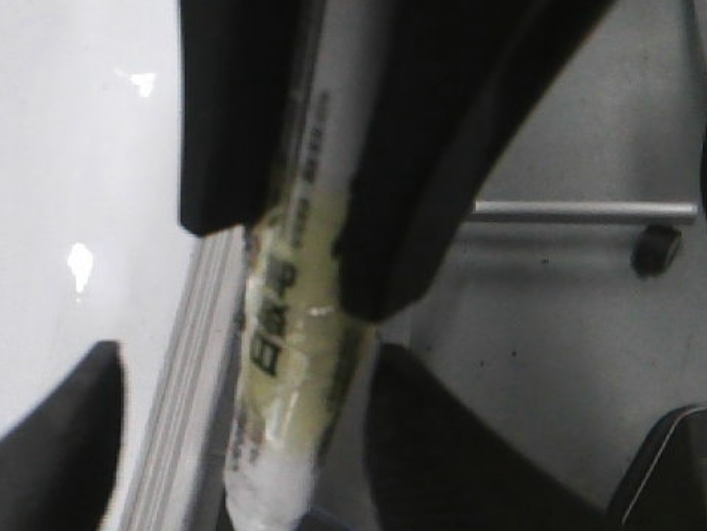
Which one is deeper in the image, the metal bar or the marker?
The metal bar.
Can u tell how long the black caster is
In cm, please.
7.8 cm.
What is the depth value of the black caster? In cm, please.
98.8 cm.
